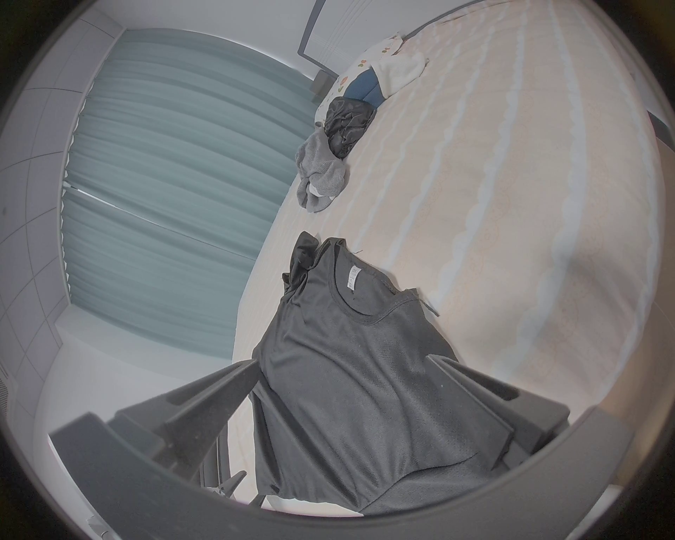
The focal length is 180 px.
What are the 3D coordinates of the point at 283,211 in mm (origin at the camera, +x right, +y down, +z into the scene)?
(-302, -338, 988)

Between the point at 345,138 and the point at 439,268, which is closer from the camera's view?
the point at 439,268

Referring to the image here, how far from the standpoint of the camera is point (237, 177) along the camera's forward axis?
4.236 feet

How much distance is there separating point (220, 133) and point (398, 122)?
1526 mm

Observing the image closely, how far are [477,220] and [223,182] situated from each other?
1.701 m

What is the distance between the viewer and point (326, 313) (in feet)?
0.882

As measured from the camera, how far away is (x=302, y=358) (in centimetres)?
28.4

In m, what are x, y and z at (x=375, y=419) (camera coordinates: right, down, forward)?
(0.036, 0.139, 0.139)

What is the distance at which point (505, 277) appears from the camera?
0.100m

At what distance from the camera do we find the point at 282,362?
13.53 inches

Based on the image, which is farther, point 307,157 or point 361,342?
point 307,157

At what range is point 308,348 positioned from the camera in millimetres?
277

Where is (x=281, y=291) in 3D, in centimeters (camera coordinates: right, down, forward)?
(-16.0, 6.1, 50.7)

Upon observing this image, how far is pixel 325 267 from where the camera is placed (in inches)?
12.57

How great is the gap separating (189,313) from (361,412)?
91.89 inches

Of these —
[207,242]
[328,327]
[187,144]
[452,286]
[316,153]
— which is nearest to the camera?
[452,286]

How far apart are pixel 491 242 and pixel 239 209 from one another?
1705 millimetres

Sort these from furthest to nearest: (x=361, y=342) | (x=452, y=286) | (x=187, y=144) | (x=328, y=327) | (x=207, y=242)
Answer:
(x=207, y=242) > (x=187, y=144) > (x=328, y=327) > (x=361, y=342) > (x=452, y=286)

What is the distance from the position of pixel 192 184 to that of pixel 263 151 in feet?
2.154

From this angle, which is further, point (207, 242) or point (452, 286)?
point (207, 242)

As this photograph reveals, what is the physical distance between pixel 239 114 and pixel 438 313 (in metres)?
1.776

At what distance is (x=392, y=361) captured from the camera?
152mm

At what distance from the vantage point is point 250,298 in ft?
3.159
